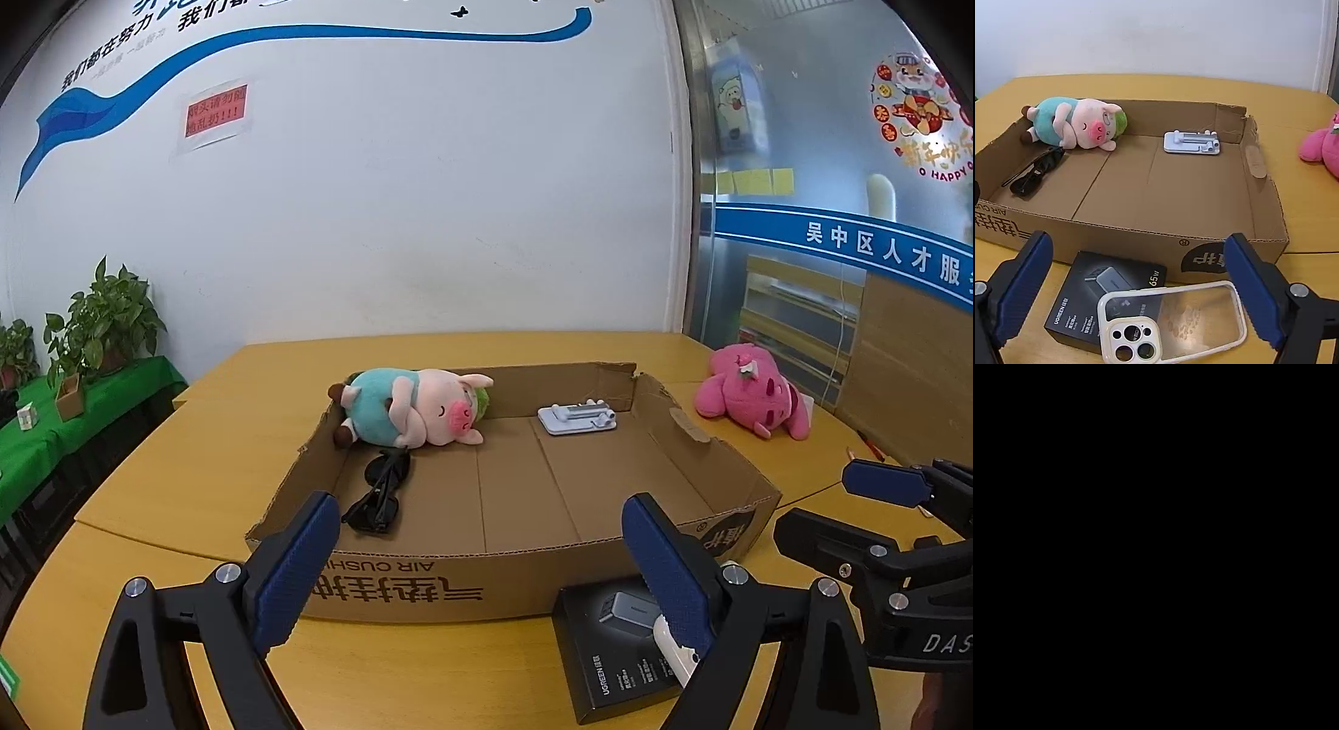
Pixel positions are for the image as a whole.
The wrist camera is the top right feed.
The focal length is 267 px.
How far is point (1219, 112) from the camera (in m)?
0.52
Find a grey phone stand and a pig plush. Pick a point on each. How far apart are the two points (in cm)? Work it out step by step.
Grey phone stand: at (1193, 142), depth ≈ 50.8 cm
Pig plush: at (1078, 120), depth ≈ 48.5 cm
Offset in the image plane ≈ 22.2 cm
Depth offset = 50.8 - 48.5 = 2.3 cm
Straight-line distance = √(offset in the image plane² + depth offset²) = √(22.2² + 2.3²) = 22.3 cm
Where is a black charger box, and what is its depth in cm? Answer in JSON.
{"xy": [1089, 294], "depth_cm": 23.4}
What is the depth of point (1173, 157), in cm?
49.6
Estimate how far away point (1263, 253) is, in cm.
23.5
